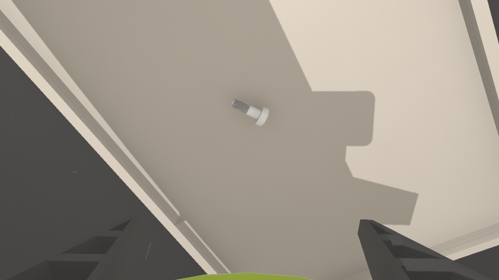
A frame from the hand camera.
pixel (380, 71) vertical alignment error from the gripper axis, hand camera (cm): up: 3.2
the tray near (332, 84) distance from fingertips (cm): 10.8
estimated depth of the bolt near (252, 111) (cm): 18.4
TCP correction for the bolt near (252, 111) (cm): right: 0.1, up: 0.9
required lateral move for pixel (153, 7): left
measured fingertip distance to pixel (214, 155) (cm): 10.3
